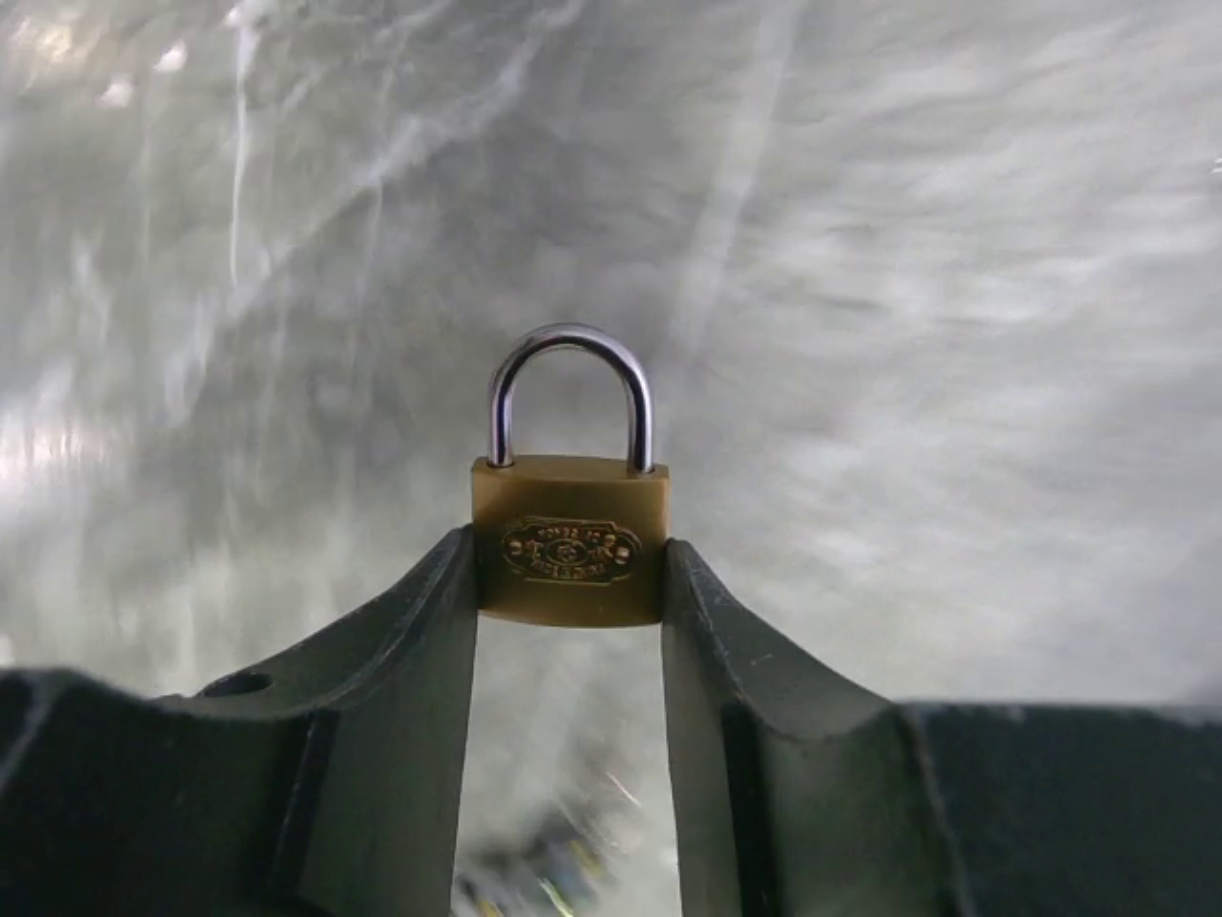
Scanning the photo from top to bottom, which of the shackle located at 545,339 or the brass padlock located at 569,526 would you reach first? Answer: the shackle
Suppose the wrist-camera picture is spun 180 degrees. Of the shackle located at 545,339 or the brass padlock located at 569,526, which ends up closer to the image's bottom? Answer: the shackle
